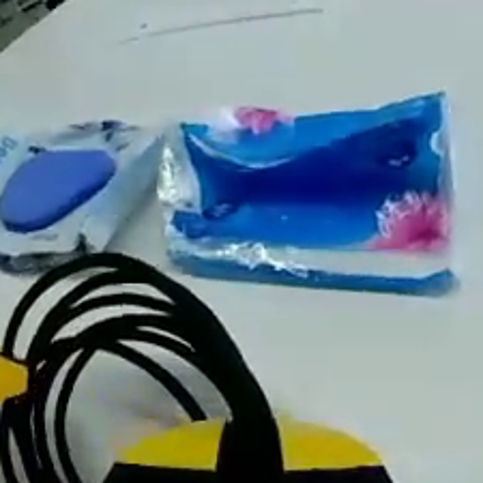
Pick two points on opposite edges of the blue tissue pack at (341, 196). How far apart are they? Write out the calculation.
Physical size ≈ 12.9 cm
Edges: (166, 204), (451, 192)
Apparent size = √((451 − 166)² + (204 − 192)²) = 285 px
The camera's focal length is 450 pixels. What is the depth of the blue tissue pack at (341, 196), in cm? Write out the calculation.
Depth = focal length × physical size / apparent size = 450 × 12.9 / 285 = 20.4 cm
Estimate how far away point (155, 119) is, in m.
0.325
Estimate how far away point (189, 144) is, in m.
0.218
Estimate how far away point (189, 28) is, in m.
0.440
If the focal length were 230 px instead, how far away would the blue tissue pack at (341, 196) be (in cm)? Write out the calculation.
Depth = focal length × physical size / apparent size = 230 × 12.9 / 285 = 10.4 cm
